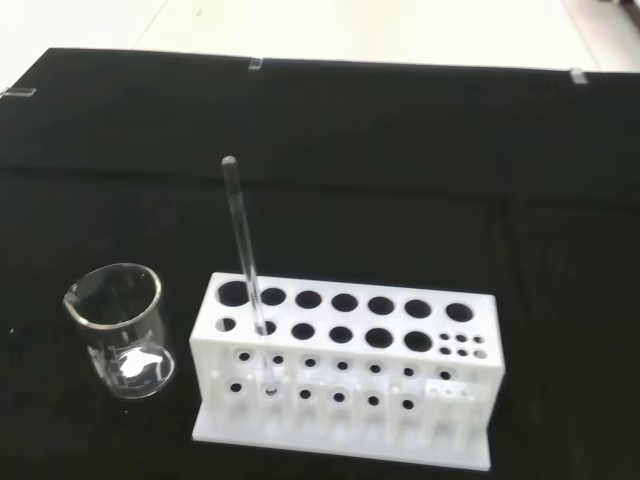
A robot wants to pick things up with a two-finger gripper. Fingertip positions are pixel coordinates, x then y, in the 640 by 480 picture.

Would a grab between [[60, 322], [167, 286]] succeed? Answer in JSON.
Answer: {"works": true}

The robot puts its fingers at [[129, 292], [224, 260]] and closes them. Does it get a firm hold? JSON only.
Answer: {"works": false, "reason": "finger_hits_object"}

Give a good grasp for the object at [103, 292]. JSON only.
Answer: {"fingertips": [[62, 341], [178, 302]]}

